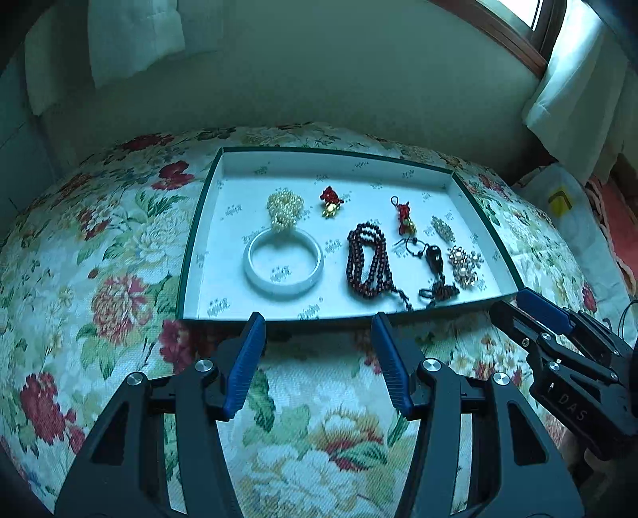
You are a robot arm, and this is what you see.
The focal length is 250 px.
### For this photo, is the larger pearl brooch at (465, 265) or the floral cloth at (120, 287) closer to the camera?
the floral cloth

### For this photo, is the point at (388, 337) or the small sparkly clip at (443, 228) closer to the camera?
the point at (388, 337)

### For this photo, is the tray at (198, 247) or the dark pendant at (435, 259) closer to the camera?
the tray

